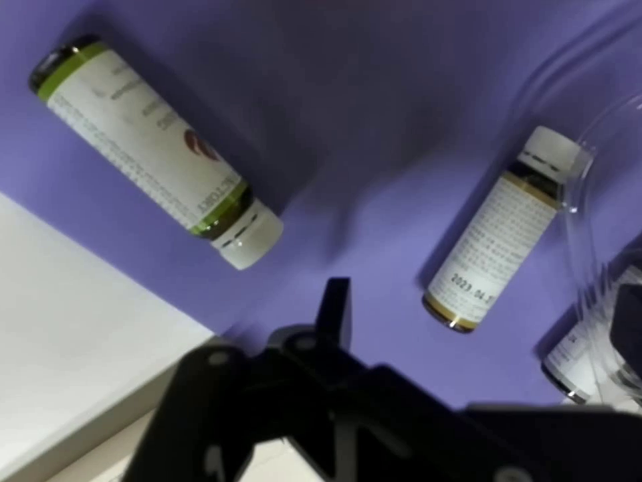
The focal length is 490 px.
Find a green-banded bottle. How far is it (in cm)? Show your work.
Pixel: (142, 140)
Edges: (132, 181), (185, 121)
Apparent span = √((185 - 132)² + (181 - 121)²) = 80 px
Physical span ≈ 2.4 cm
Depth = focal length · physical span / apparent span = 490 · 2.4 / 80 = 14.7 cm
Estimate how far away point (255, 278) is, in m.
0.186
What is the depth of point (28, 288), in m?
0.174
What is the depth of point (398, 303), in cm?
20.1
